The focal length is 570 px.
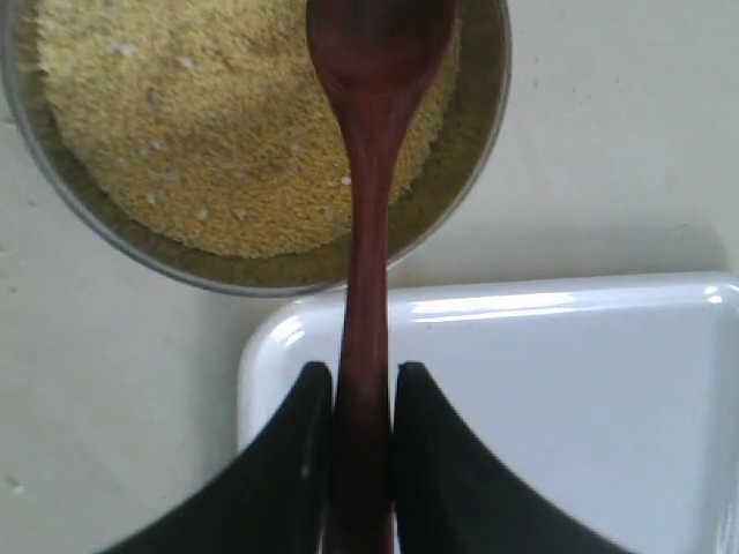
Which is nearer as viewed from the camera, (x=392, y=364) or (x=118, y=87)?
(x=118, y=87)

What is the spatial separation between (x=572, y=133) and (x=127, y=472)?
0.231 meters

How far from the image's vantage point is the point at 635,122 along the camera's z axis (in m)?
0.267

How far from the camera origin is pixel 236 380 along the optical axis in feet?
0.734

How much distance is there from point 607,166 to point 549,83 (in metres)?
0.049

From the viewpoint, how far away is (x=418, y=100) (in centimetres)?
13.5

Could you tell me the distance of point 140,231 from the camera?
16.0cm

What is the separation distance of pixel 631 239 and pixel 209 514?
25.5 centimetres

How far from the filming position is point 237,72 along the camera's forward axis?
173mm

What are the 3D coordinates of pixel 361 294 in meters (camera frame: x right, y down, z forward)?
(-0.001, 0.008, 0.111)

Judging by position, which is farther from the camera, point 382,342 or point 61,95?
point 61,95

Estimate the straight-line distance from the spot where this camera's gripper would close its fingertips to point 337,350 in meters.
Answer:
0.115

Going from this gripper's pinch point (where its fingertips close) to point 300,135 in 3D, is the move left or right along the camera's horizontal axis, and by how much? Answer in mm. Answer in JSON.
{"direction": "left", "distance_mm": 21}

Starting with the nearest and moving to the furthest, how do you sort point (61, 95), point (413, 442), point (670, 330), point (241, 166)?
1. point (413, 442)
2. point (61, 95)
3. point (241, 166)
4. point (670, 330)

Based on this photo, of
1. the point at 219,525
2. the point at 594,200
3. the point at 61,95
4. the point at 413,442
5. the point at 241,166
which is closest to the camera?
the point at 219,525

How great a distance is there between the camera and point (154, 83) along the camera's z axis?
0.164 metres

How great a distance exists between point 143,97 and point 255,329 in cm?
9.7

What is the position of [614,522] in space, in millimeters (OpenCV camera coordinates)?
(125, 135, 289)

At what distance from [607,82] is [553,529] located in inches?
9.48

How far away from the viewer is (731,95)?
282mm

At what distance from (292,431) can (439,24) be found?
101mm

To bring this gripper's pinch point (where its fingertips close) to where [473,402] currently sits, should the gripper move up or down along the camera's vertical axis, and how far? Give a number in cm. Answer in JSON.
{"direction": "down", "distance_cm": 3.5}

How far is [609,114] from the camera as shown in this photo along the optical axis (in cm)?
26.2

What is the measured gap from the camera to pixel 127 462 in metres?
0.215

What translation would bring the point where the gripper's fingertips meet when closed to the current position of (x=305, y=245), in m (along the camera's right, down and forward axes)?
(-0.020, -0.035, 0.065)

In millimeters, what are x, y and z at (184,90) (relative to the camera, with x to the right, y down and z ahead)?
(-54, -48, 168)

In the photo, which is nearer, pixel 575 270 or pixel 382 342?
pixel 382 342
